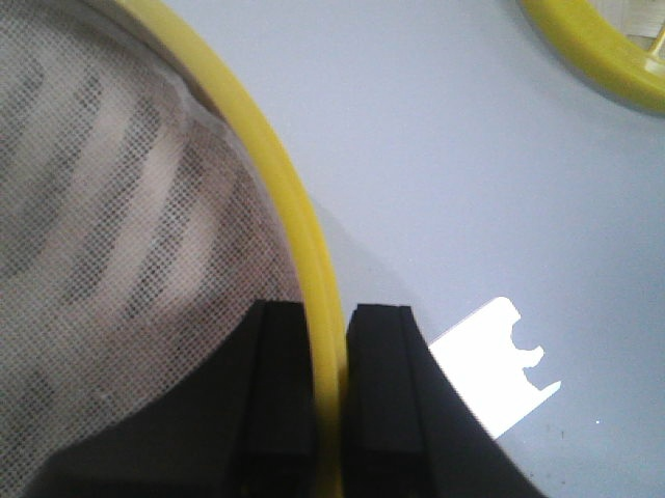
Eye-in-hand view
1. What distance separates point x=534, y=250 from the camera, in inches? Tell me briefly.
The distance from the camera to point x=534, y=250 is 9.3 inches.
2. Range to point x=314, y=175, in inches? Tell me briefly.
Point x=314, y=175 sits 9.0 inches from the camera.
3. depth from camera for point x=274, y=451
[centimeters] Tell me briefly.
The depth of point x=274, y=451 is 7.1 centimeters.
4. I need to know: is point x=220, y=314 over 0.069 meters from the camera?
Yes.
